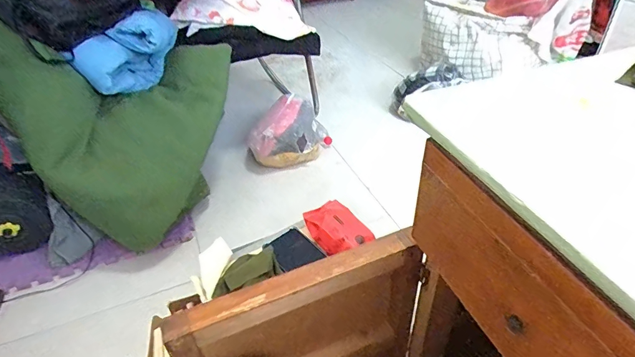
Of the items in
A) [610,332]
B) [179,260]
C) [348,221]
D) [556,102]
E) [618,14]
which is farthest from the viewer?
[618,14]

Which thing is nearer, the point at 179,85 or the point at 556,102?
the point at 556,102

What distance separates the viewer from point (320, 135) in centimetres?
161.3

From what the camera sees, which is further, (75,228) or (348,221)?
(75,228)

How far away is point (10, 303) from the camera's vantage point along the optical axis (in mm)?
1068

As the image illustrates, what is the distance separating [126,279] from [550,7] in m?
1.87

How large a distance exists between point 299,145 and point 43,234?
2.809 feet

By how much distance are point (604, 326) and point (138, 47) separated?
1320mm

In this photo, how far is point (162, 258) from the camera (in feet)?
4.00

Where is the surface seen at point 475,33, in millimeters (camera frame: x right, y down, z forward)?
(676, -623, 1739)

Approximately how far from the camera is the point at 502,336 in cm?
35.7

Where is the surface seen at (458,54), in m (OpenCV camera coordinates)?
(0.636, -0.557, 1.823)

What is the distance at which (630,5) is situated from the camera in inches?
64.55

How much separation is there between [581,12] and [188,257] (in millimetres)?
1811

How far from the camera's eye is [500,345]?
14.29 inches

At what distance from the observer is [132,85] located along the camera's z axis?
1345 millimetres

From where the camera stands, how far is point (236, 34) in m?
1.40

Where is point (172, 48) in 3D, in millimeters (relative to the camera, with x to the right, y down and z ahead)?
(-490, -437, 1367)

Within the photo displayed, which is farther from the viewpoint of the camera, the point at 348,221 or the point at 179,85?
the point at 179,85

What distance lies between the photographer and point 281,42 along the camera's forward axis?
1.47 meters

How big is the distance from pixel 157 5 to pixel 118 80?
284mm

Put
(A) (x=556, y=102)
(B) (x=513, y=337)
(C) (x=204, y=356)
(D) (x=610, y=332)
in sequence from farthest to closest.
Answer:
(C) (x=204, y=356), (A) (x=556, y=102), (B) (x=513, y=337), (D) (x=610, y=332)

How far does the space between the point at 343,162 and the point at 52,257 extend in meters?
1.05
